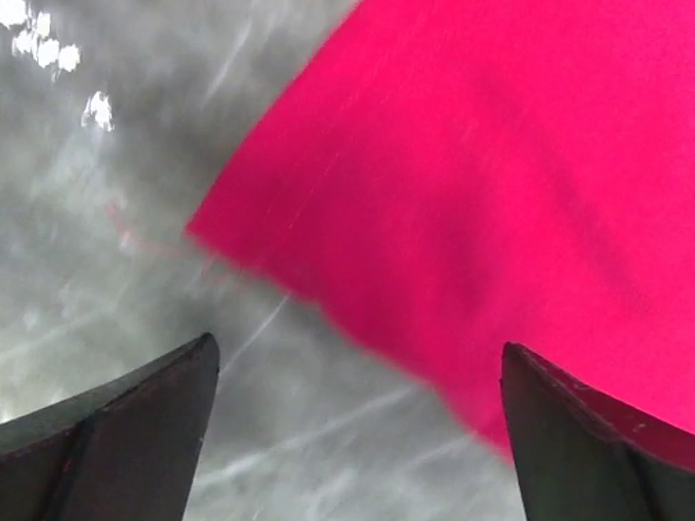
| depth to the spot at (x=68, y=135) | 127 mm |
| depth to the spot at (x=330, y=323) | 154 mm |
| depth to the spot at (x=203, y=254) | 142 mm |
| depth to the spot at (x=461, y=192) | 143 mm |
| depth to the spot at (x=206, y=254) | 142 mm |
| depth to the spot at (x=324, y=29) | 124 mm |
